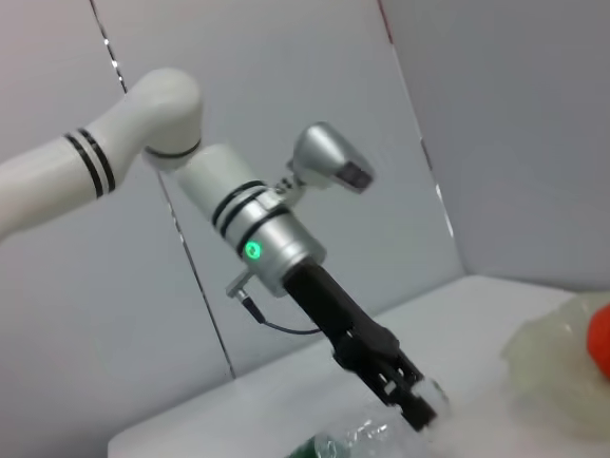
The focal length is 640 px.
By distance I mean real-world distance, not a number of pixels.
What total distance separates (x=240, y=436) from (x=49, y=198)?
0.37 m

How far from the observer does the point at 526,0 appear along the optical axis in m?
0.72

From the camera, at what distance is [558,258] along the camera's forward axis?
2.740 feet

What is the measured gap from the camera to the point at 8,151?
825 millimetres

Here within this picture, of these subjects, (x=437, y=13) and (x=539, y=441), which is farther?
(x=437, y=13)

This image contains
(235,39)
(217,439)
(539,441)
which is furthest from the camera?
(235,39)

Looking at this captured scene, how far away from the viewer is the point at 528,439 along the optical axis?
0.54m

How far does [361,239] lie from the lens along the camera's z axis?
98.4 centimetres

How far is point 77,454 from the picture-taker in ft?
2.88

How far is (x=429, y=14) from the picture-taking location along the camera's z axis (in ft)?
2.86

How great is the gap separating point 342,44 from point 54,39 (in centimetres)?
39.8

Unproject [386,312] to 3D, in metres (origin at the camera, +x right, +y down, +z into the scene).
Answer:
(0.127, 0.130, 0.995)

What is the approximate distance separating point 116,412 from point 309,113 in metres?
0.50

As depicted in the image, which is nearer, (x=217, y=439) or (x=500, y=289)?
(x=217, y=439)

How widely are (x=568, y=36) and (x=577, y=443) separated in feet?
1.37

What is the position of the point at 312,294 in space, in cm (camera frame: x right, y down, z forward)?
(0.7, 5.7, 54.8)

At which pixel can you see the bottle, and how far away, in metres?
(347, 446), 0.507 metres

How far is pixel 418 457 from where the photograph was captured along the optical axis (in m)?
0.53
